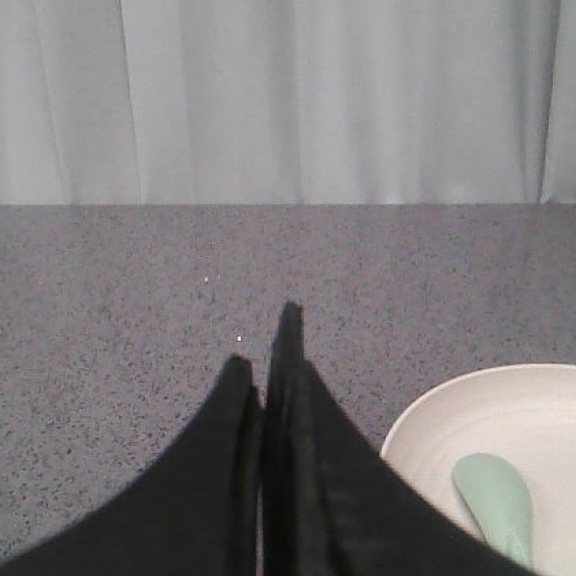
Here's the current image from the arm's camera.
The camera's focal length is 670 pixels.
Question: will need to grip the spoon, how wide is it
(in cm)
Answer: 3 cm.

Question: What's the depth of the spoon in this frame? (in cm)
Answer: 34 cm.

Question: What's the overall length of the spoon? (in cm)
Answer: 6 cm.

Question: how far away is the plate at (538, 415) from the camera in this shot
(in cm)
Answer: 41 cm.

